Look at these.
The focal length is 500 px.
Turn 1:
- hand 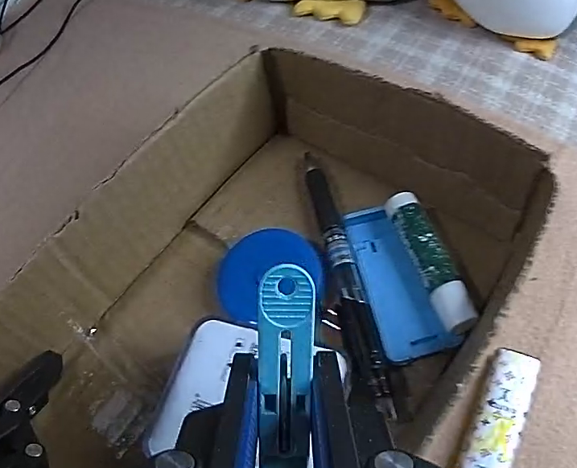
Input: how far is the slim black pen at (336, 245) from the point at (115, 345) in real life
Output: 12.1 cm.
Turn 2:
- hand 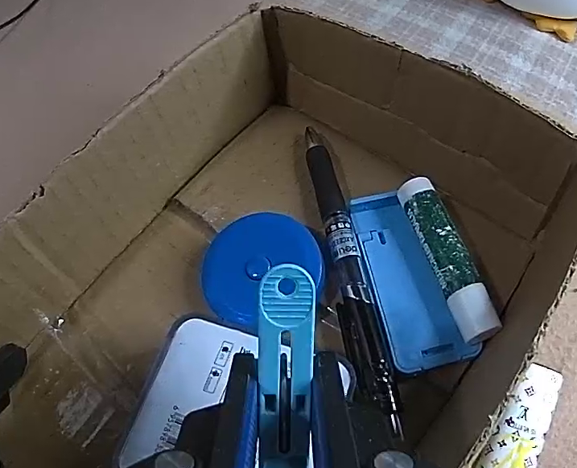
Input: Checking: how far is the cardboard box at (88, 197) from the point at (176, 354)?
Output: 7.7 cm.
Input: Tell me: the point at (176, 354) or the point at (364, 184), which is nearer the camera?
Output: The point at (176, 354).
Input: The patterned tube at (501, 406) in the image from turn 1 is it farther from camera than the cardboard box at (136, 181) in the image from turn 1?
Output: Nope.
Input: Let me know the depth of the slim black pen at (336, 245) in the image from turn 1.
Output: 23.3 cm.
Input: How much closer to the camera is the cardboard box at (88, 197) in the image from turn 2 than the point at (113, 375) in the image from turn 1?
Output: 3.2 cm.
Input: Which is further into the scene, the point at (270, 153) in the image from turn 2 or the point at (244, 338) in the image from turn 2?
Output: The point at (270, 153) in the image from turn 2.
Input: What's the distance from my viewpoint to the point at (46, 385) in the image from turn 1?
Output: 21.0 cm.
